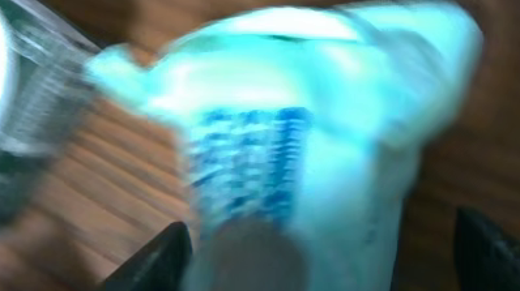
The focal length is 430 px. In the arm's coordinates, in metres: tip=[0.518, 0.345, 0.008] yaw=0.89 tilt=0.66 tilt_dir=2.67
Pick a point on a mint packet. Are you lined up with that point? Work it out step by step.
Mint packet: at (315, 112)
Spot straight below the gripper: (310, 252)
Error right in the picture ~ 0.005 m
Error up in the picture ~ 0.027 m
Picture right, in the arm's axes = (cos(yaw), sin(yaw)) = (cos(0.89), sin(0.89)) = (0.629, 0.777)
Picture up, in the arm's axes = (-sin(yaw), cos(yaw)) = (-0.777, 0.629)
Move = error right * picture right + error up * picture up = 0.005 * (0.629, 0.777) + 0.027 * (-0.777, 0.629) = (-0.018, 0.021) m
New position = tip + move = (0.518, 0.345) + (-0.018, 0.021) = (0.500, 0.366) m
Distance to move = sqrt((-0.018)**2 + 0.021**2) = 0.028 m
Lined up (within 0.02 m)? 0.028 >= 0.02, so no
